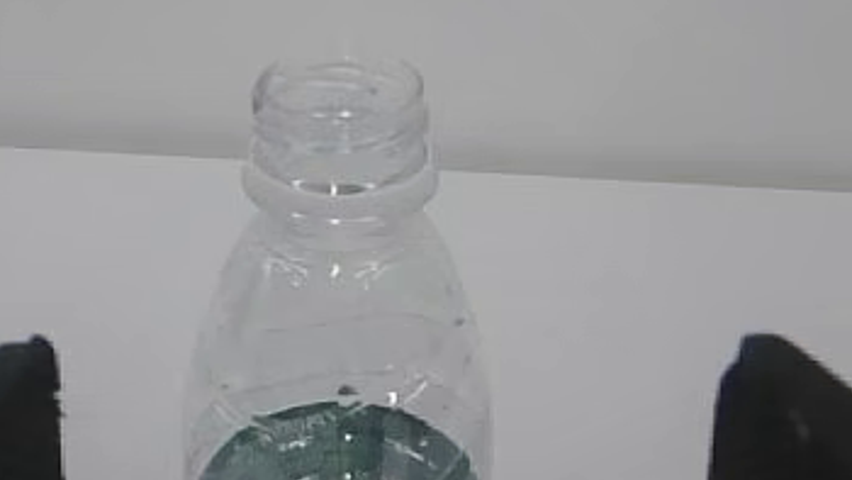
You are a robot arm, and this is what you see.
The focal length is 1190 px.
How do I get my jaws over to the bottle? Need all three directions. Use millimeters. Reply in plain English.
Looks like 6mm to the left, 61mm down and 71mm forward.
